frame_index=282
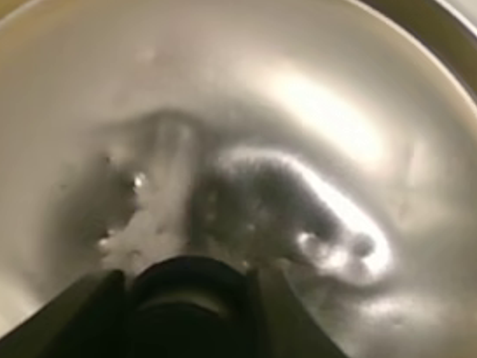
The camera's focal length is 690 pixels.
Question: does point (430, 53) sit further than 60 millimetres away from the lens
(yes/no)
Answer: yes

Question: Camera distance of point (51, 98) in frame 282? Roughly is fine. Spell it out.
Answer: one hundred thirty-six millimetres

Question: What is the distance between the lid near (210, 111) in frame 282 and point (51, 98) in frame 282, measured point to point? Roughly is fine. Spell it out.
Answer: thirty-two millimetres

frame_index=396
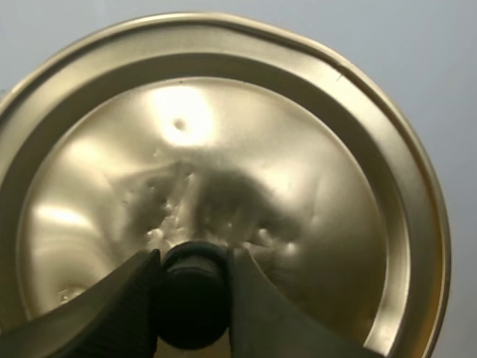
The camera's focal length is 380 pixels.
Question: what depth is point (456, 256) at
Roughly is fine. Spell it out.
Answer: four hundred twenty millimetres

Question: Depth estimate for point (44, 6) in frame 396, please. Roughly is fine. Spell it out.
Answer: two hundred eighty-five millimetres

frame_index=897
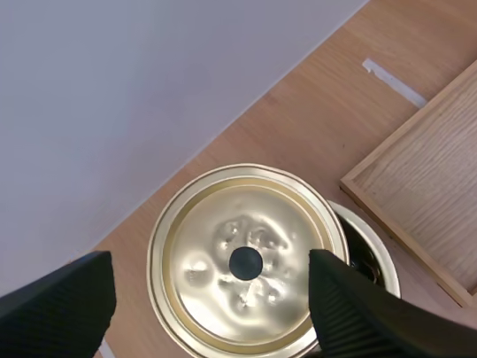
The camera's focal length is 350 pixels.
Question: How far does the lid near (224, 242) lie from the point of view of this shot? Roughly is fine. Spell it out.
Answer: three hundred one millimetres

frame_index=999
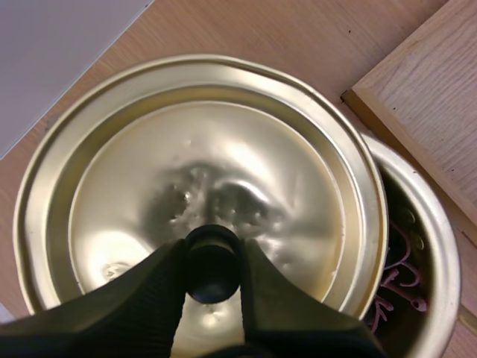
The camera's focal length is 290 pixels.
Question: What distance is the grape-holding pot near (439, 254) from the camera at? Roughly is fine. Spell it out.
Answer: one hundred forty millimetres

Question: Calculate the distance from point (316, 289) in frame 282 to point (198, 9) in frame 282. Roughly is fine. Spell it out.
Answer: sixty millimetres

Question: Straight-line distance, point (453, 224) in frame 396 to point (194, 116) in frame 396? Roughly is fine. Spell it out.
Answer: three hundred fifty-nine millimetres

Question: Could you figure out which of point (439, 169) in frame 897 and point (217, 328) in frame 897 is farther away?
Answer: point (439, 169) in frame 897

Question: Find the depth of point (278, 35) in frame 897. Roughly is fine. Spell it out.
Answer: three hundred sixty-eight millimetres

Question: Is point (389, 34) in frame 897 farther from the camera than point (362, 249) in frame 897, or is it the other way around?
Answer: point (389, 34) in frame 897

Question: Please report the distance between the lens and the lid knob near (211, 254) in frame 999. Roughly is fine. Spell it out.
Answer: one hundred thirteen millimetres

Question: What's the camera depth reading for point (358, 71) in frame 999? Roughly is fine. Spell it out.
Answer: two hundred seven millimetres

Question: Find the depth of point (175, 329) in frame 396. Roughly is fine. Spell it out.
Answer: one hundred five millimetres

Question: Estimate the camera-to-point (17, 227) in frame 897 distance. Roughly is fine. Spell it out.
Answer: three hundred twenty millimetres

